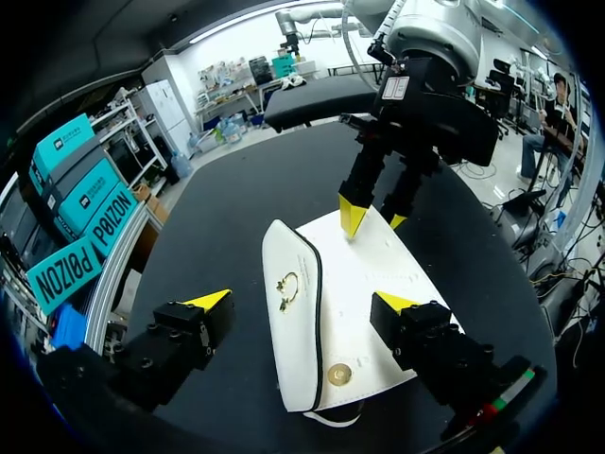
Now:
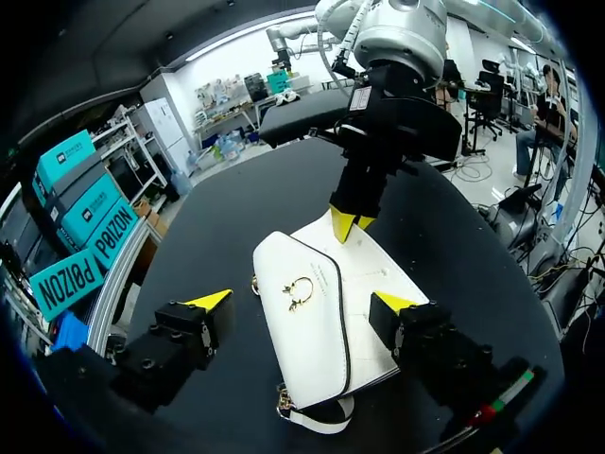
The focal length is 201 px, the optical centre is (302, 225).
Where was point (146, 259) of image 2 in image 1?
[146, 246]
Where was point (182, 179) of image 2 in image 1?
[183, 161]
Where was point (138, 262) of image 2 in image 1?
[137, 248]
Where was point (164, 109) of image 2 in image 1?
[165, 91]
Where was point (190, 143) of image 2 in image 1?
[191, 125]
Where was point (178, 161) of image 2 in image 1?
[178, 143]
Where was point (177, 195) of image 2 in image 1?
[177, 177]
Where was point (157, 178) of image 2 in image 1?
[157, 160]
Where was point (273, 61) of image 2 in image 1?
[281, 45]
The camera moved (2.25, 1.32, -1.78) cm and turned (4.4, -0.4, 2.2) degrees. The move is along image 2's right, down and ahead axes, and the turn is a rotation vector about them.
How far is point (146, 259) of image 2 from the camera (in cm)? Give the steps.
In image 1: (146, 246)
Lens distortion: too large to triangulate
Estimated depth ≈ 85.8 cm
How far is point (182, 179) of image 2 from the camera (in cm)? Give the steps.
In image 1: (183, 161)
Lens distortion: too large to triangulate
Estimated depth ≈ 307.2 cm
